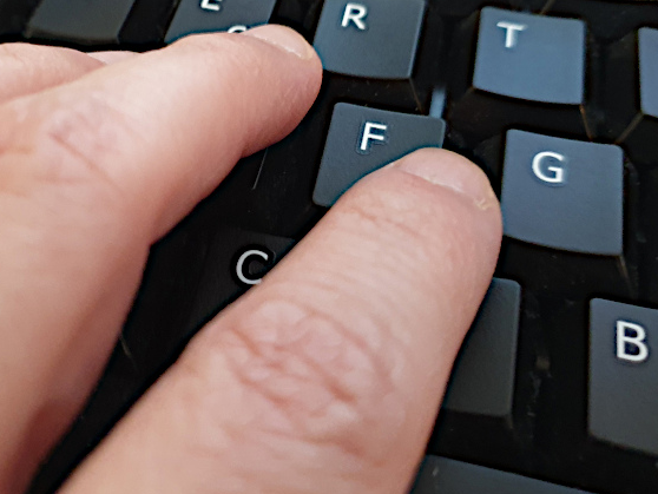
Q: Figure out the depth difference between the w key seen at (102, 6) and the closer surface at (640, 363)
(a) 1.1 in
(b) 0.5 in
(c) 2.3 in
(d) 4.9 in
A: (a)
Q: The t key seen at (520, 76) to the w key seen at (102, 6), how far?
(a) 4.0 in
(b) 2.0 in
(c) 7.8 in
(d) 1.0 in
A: (b)
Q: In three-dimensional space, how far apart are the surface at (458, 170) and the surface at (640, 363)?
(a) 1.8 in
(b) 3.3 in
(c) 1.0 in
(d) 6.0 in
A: (c)
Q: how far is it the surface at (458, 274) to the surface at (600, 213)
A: 0.7 in.
